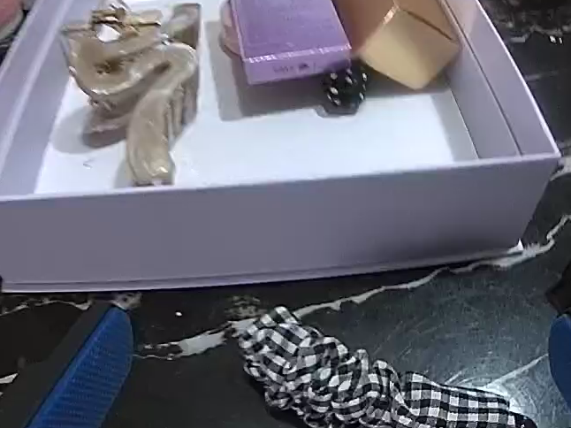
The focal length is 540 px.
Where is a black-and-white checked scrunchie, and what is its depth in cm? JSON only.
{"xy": [383, 393], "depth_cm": 15.7}
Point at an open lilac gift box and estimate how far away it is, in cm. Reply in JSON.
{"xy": [250, 230], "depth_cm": 18.5}
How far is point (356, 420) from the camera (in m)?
0.16
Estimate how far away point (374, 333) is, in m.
0.20
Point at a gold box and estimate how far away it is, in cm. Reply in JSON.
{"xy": [396, 4], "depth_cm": 24.7}
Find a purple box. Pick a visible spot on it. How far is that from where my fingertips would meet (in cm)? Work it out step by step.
Where the fingertips would meet: at (334, 296), depth ≈ 13.1 cm
Purple box: at (281, 18), depth ≈ 26.4 cm
Ahead = object depth − fingertip depth = 26.4 − 13.1 = 13.3 cm
Right of the fingertips ≈ -2.7 cm
Down from the fingertips ≈ -10.3 cm
Distance = √(ahead² + right² + down²) = √(13.3² + (-2.7)² + (-10.3)²) = 17.0 cm
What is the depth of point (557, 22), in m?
0.35
